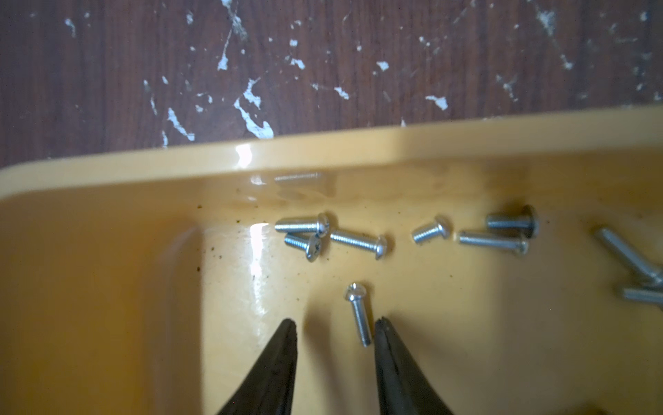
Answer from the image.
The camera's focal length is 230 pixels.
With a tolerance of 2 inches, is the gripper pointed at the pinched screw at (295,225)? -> Yes.
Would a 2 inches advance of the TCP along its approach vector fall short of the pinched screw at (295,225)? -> No.
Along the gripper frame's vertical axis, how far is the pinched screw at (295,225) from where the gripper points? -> 1.4 inches up.
